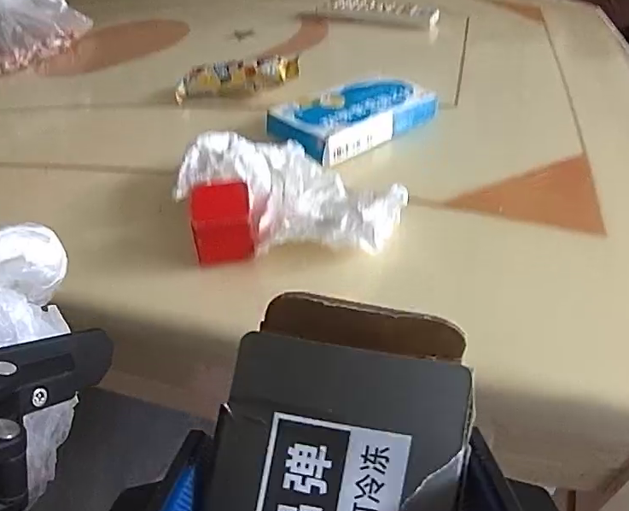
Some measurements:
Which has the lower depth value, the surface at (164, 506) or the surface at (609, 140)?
It looks like the surface at (164, 506) is nearer.
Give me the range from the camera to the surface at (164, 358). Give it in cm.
Approximately 25.1 cm.
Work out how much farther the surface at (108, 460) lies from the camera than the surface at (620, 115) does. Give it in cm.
By about 27.9 cm.
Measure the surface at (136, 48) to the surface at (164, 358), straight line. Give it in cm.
Close to 45.6 cm.
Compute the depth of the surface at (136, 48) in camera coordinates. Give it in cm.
Roughly 56.7 cm from the viewpoint.
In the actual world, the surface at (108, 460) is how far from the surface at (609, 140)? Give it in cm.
My estimate is 72.3 cm.
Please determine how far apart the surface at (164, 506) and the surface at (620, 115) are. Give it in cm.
They're about 46.0 cm apart.
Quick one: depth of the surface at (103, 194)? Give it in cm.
Close to 32.8 cm.
